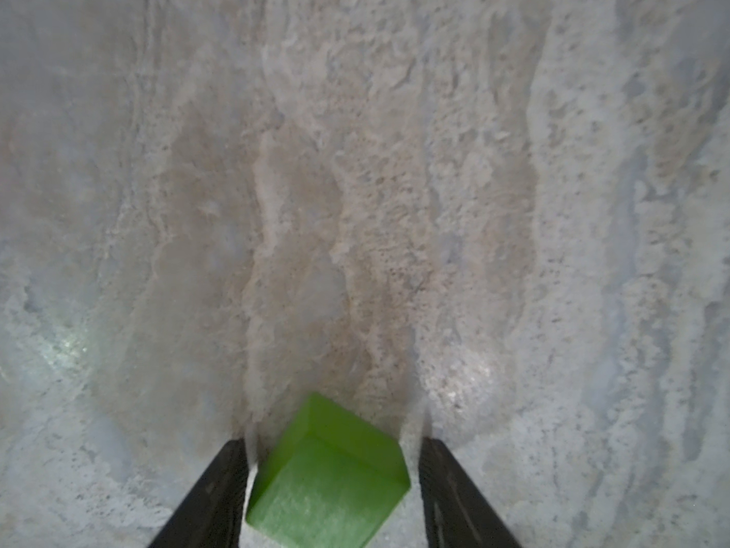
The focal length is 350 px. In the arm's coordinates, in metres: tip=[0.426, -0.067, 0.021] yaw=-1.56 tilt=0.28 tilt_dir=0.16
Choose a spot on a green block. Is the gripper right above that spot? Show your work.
Green block: pixel (330, 484)
Where the gripper would land: (327, 461)
Gap right in the image ≈ 0.001 m
Gap up in the image ≈ 0.003 m
Image right, in the arm's axes = (cos(yaw), sin(yaw)) = (cos(-1.56), sin(-1.56)) = (0.011, -1.000)
Image up, in the arm's axes = (-sin(yaw), cos(yaw)) = (1.000, 0.011)
Move = gap right × image right + gap up × image up = 0.001 × (0.011, -1.000) + 0.003 × (1.000, 0.011) = (0.003, -0.001) m
Target = tip + move = (0.426, -0.067) + (0.003, -0.001) = (0.429, -0.068) m
Distance to move = √(0.003² + (-0.001)²) = 0.003 m
Lined up (within 0.02 m)? 0.003 < 0.02, so yes
